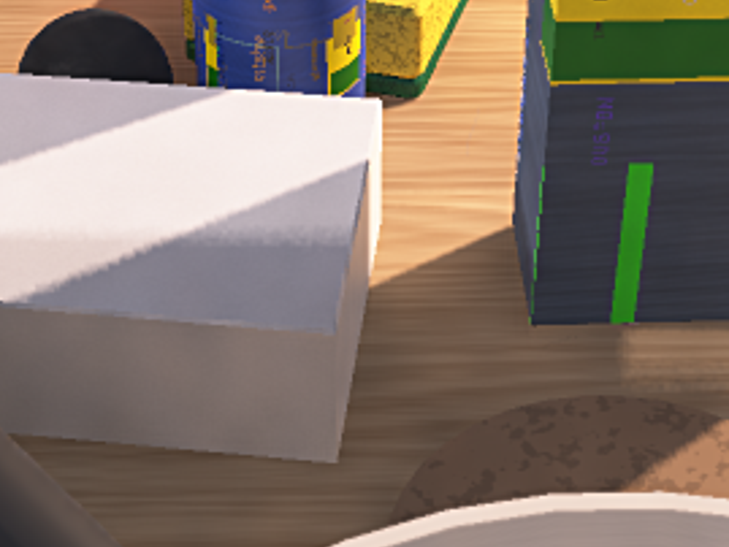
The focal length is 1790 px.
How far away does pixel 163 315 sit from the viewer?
35.9 centimetres

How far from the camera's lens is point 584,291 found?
1.336 feet

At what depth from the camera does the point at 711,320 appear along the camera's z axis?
415 mm

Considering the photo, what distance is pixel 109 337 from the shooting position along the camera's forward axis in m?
0.364

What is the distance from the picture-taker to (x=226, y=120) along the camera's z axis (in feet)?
1.349
